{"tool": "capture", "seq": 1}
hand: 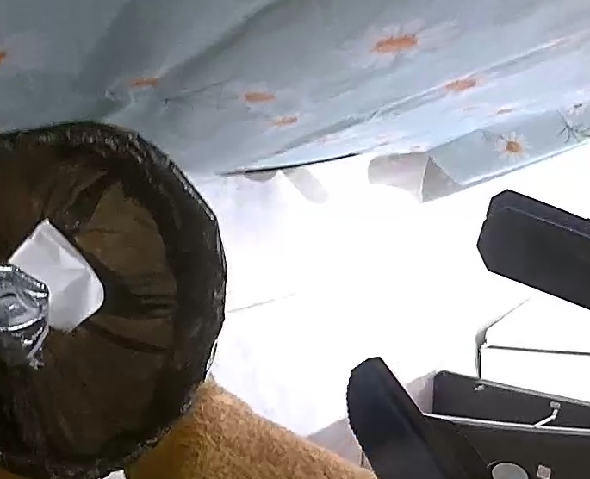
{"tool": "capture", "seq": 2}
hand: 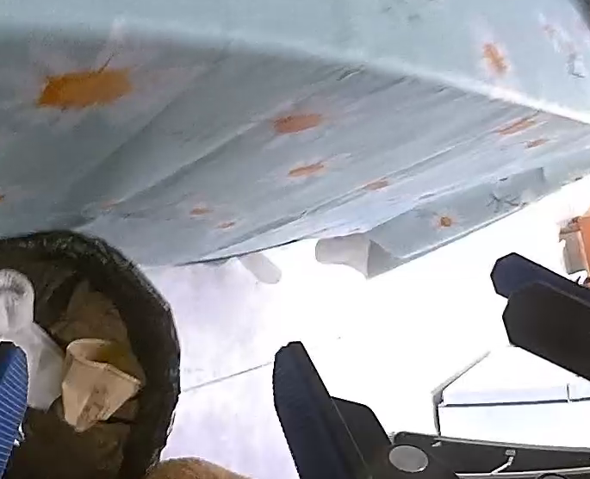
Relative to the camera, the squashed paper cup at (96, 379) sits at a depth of 45.2 cm.
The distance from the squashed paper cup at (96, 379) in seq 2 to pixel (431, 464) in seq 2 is 43.5 cm.
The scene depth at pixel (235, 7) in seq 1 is 17.1 cm.
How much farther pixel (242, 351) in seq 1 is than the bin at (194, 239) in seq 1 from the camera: 65.7 cm.
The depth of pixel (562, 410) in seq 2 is 127.3 cm.
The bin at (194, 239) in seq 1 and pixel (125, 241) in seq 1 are 6.8 cm apart.
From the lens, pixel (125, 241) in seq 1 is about 43.1 cm away.
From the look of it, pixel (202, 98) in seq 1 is 29.4 cm from the camera.
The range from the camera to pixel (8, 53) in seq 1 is 16.4 cm.
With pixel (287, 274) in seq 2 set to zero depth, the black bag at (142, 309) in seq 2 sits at -85.4 cm.
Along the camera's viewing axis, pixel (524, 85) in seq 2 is 29.1 cm out.
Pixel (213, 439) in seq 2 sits 109.1 cm from the camera.
